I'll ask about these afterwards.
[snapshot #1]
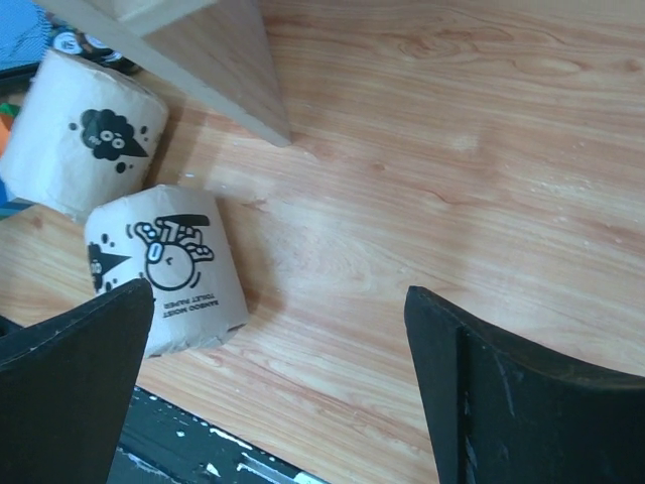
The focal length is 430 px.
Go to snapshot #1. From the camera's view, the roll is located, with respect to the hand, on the left.
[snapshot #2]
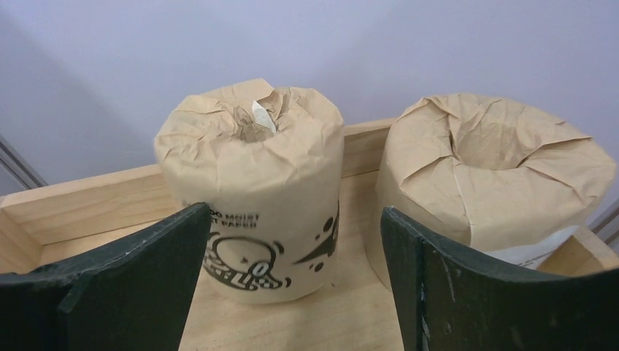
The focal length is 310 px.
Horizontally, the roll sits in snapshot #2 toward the left.
